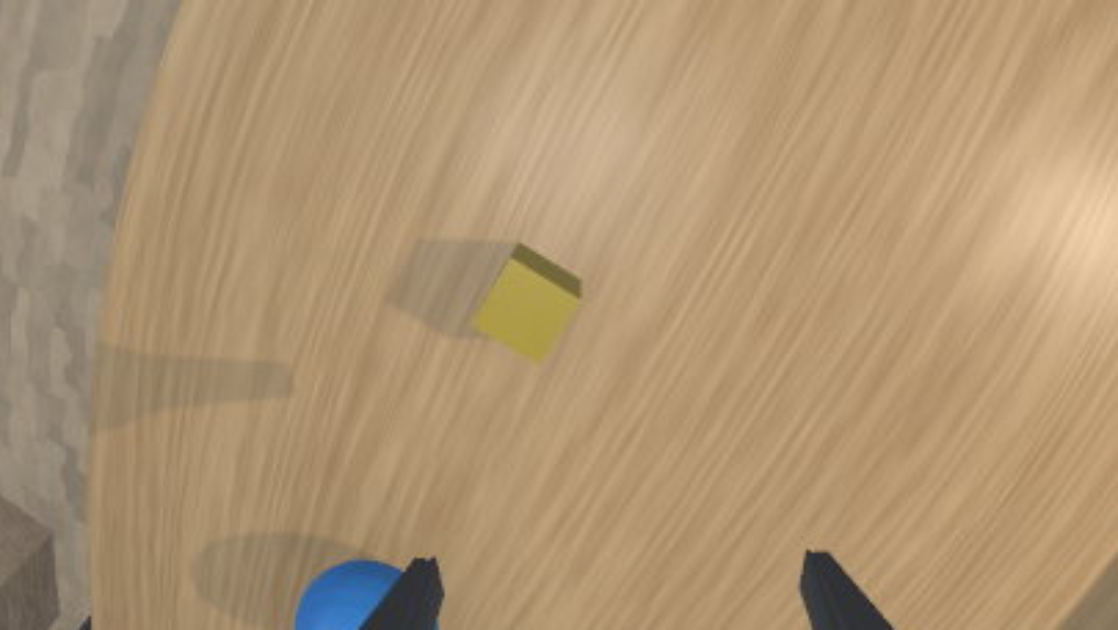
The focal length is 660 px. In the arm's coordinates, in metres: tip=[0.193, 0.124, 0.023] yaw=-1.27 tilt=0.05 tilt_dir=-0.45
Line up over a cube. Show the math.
Cube: at (528, 305)
Going straight down, the gripper lands at: (606, 381)
Offset right in the picture ≈ -0.025 m
Offset up in the picture ≈ 0.037 m
Picture right, in the arm's axes = (cos(yaw), sin(yaw)) = (cos(-1.27), sin(-1.27)) = (0.296, -0.955)
Picture up, in the arm's axes = (-sin(yaw), cos(yaw)) = (0.955, 0.296)
Move = offset right × picture right + offset up × picture up = -0.025 × (0.296, -0.955) + 0.037 × (0.955, 0.296) = (0.028, 0.035) m
New position = tip + move = (0.193, 0.124) + (0.028, 0.035) = (0.221, 0.159) m
Length of the move = √(0.028² + 0.035²) = 0.045 m
Lined up before the move (within 0.02 m)? 0.045 ≥ 0.02, so no
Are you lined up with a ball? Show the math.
Ball: at (343, 612)
Going straight down, the gripper lands at: (606, 381)
Offset right in the picture ≈ -0.103 m
Offset up in the picture ≈ -0.074 m
Picture right, in the arm's axes = (cos(yaw), sin(yaw)) = (cos(-1.27), sin(-1.27)) = (0.296, -0.955)
Picture up, in the arm's axes = (-sin(yaw), cos(yaw)) = (0.955, 0.296)
Move = offset right × picture right + offset up × picture up = -0.103 × (0.296, -0.955) + (-0.074) × (0.955, 0.296) = (-0.101, 0.076) m
New position = tip + move = (0.193, 0.124) + (-0.101, 0.076) = (0.092, 0.200) m
Length of the move = √((-0.101)² + 0.076²) = 0.126 m
Lined up (within 0.02 m)? 0.126 ≥ 0.02, so no
